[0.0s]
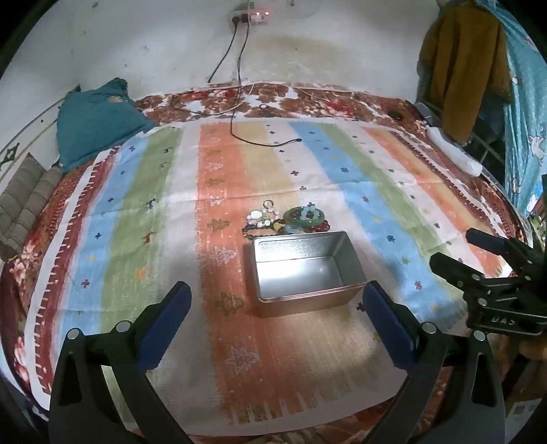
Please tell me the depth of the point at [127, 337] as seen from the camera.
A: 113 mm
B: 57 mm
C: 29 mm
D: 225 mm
B
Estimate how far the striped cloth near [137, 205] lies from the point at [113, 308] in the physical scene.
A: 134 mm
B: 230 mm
B
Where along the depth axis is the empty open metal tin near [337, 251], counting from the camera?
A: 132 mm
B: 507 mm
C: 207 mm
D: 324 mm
D
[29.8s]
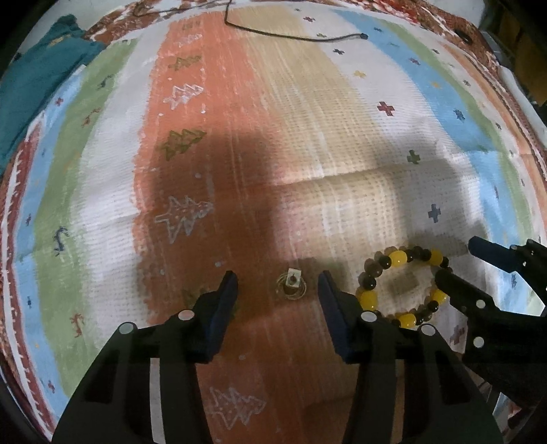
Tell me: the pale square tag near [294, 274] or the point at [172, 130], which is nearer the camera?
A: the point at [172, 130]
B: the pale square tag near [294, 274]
B
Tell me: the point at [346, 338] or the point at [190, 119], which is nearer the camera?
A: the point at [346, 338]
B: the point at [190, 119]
A
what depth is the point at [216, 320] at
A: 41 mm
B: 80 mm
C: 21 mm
B
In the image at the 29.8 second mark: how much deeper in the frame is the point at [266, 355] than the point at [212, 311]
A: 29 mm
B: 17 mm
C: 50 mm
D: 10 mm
A
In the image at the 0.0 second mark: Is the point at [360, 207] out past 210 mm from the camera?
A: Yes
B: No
A
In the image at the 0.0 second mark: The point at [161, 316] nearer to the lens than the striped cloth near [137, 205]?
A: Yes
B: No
A
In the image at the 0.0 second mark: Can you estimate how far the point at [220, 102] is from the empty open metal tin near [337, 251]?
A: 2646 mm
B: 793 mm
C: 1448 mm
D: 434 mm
B
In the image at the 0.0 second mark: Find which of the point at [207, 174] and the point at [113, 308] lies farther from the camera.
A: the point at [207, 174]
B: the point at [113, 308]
A
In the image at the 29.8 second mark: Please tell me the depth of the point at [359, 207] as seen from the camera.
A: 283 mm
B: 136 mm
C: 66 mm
B
